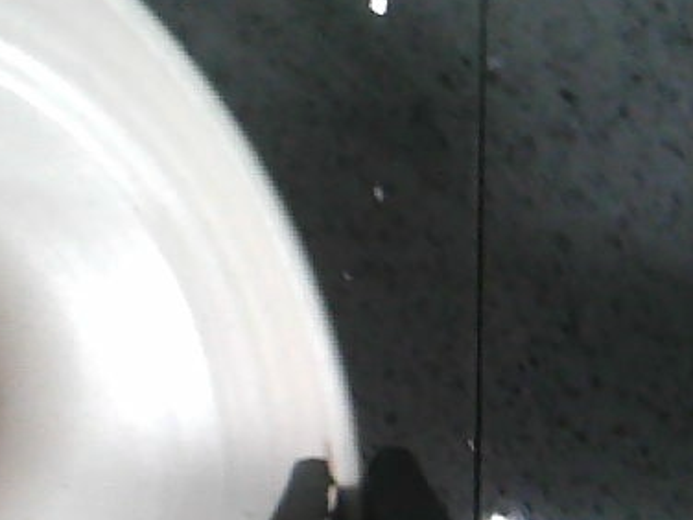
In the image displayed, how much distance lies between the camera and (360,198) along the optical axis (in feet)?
0.719

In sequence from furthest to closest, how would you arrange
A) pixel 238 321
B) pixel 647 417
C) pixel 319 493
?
1. pixel 647 417
2. pixel 238 321
3. pixel 319 493

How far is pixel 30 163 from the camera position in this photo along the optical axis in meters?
0.150

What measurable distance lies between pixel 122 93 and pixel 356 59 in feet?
0.309

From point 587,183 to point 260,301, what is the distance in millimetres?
99

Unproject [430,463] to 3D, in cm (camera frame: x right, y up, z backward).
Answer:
(2.0, -4.7, -21.0)

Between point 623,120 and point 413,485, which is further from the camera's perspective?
point 623,120

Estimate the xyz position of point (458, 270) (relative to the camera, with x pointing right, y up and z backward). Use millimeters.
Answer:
(26, -2, -211)

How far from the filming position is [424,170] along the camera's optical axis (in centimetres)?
21.5

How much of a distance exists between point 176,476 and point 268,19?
0.126 m

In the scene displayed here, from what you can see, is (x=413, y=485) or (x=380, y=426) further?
(x=380, y=426)

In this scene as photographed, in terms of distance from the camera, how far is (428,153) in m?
0.215

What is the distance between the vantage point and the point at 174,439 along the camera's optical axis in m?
0.147

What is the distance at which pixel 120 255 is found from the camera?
0.485ft

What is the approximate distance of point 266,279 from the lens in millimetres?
134

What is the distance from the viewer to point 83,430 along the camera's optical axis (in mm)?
152

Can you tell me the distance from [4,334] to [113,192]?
0.109 feet

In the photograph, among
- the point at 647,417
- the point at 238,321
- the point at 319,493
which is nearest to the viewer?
the point at 319,493

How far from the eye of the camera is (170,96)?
134 mm

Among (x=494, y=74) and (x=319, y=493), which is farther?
(x=494, y=74)

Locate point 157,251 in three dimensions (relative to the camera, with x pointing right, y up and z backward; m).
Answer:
(-0.030, 0.001, -0.145)

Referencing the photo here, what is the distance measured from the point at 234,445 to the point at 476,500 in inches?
3.34

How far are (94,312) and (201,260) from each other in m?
0.023
